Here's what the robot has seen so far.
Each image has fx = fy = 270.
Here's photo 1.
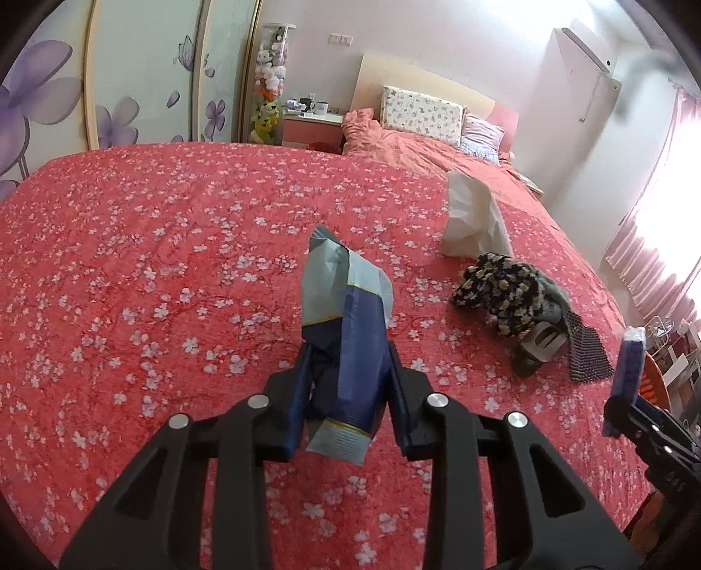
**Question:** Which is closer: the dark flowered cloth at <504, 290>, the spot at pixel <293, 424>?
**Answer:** the spot at pixel <293, 424>

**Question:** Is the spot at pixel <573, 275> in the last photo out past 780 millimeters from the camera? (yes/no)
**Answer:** no

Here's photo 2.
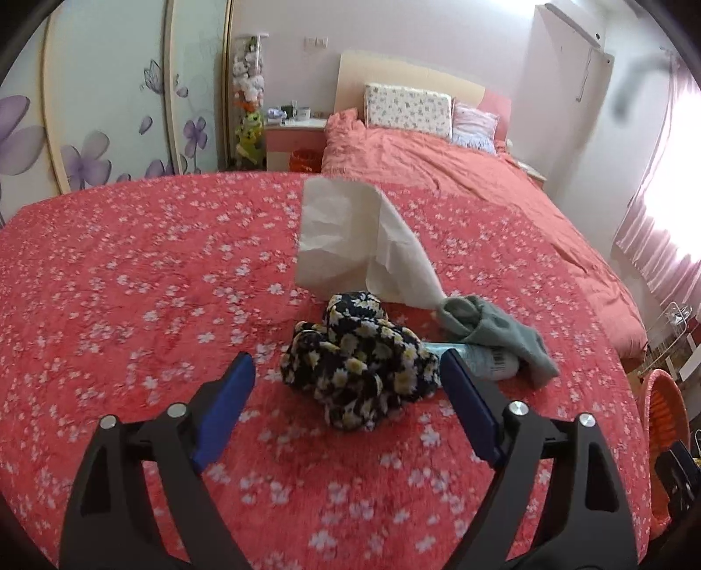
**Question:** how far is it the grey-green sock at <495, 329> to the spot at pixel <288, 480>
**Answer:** 144 millimeters

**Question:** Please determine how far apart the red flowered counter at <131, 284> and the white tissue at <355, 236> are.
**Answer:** 188 millimeters

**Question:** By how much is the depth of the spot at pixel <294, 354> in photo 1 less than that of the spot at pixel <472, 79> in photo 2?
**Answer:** 1368 millimeters

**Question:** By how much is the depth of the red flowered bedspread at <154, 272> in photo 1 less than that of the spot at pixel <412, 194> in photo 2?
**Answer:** 169 millimeters

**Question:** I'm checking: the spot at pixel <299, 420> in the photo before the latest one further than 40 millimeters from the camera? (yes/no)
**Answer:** yes

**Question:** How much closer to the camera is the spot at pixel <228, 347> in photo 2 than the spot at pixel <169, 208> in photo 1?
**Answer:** 67 millimeters

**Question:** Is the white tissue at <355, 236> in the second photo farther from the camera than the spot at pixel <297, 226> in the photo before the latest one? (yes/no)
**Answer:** no

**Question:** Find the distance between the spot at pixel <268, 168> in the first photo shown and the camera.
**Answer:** 310 millimeters

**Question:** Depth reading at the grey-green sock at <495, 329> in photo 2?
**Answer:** 147 millimeters

